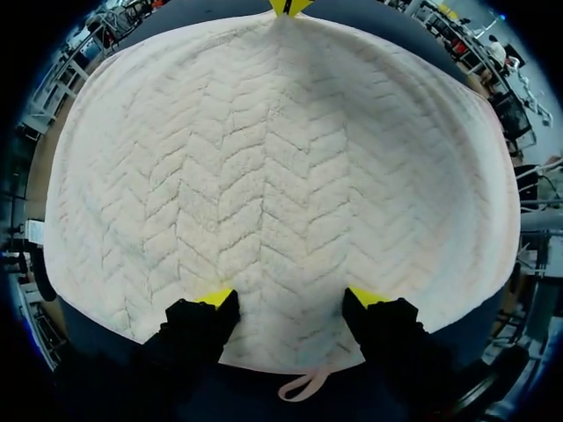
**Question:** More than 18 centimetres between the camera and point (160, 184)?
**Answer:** nope

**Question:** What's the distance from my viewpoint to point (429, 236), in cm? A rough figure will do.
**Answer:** 12 centimetres

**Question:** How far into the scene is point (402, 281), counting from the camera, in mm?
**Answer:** 114 millimetres

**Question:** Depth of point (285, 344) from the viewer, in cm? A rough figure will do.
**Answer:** 10 centimetres

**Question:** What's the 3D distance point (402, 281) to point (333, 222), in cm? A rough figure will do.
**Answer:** 7 centimetres

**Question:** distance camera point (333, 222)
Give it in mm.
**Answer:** 112 millimetres

